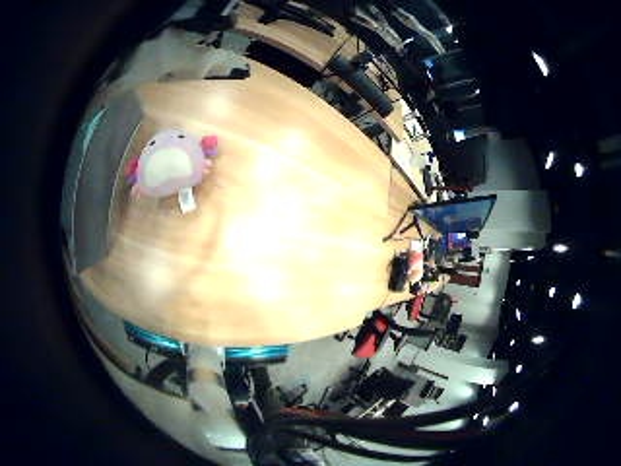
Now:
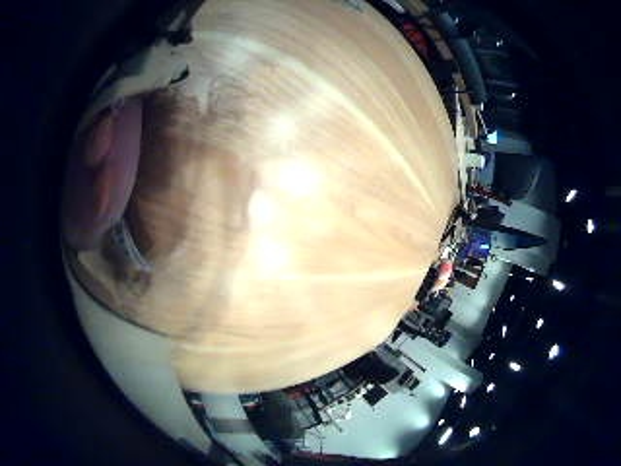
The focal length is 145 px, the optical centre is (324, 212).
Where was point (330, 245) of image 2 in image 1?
[267, 206]
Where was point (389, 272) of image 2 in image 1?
[317, 235]
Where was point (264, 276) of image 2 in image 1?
[239, 216]
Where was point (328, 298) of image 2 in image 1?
[271, 238]
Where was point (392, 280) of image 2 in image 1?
[326, 243]
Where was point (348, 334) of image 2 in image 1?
[299, 285]
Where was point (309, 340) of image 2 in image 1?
[265, 274]
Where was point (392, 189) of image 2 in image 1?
[302, 183]
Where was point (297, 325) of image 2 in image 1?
[255, 253]
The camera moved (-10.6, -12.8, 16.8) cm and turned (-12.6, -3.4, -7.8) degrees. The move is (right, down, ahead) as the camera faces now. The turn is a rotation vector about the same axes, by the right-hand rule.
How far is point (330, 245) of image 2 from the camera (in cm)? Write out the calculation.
Match in image 1: (267, 206)
Lens distortion: small
With the camera's turn undone = (267, 206) rotated by (12.6, 3.4, 7.8) degrees = (278, 166)
Shift in y = 166 - 245 = -79 px
Pixels from centre = 166 - 212 = -46 px
Depth = (focal length * move down - pixels from centre * move ahead) / shift = (145 * (-12.8) - (-46) * 16.8) / (-79) = (-1856 - (-772.8)) / (-79) = -1083.2 / (-79) = 13.7 cm
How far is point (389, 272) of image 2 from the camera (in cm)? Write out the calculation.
Match in image 1: (317, 235)
Lens distortion: too large to triangulate
Depth ~ 22.3 cm
